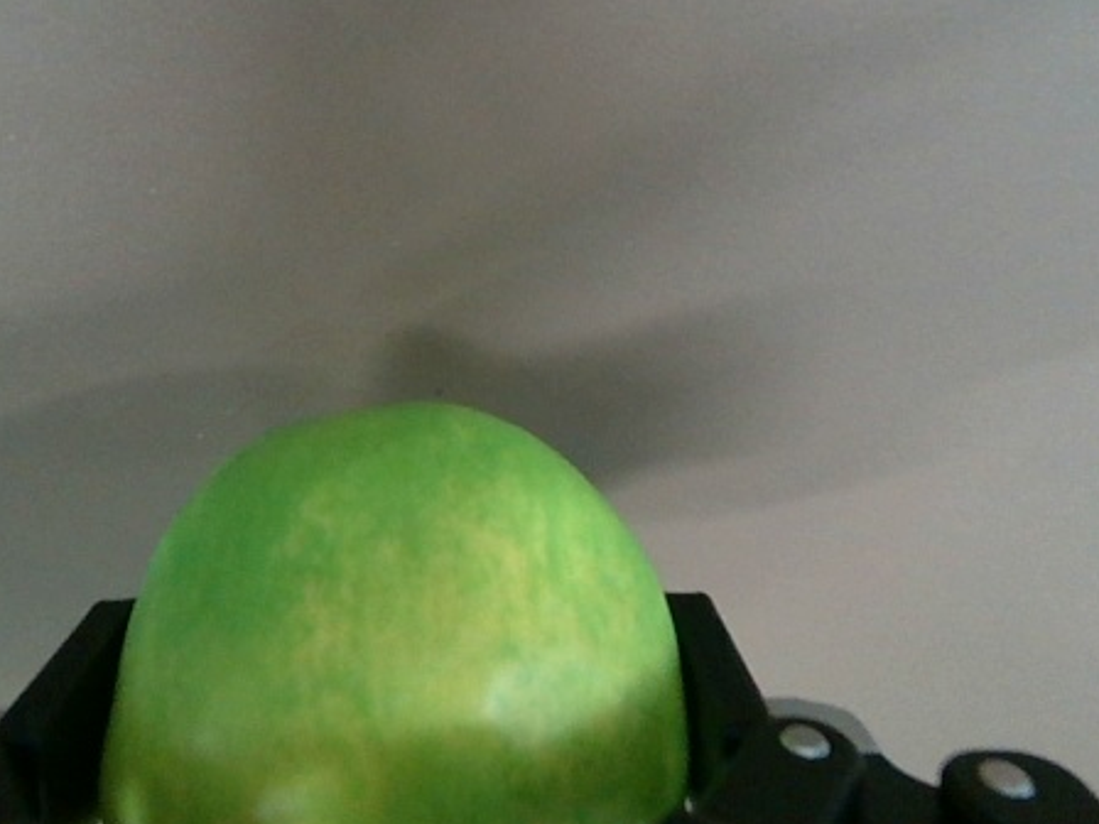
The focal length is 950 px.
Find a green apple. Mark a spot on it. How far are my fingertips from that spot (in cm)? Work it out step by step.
Where the fingertips would meet: at (404, 619), depth: about 16.4 cm
Green apple: at (403, 651), depth: about 10.9 cm
Ahead = object depth - fingertip depth = 10.9 - 16.4 = -5.5 cm
Right of the fingertips: about 0.4 cm
Down from the fingertips: about -1.6 cm
Straight-line distance = sqrt(ahead^2 + right^2 + down^2) = sqrt((-5.5)^2 + 0.4^2 + (-1.6)^2) = 5.7 cm
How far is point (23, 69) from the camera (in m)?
0.140
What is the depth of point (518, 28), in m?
0.141
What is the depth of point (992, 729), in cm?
28.3
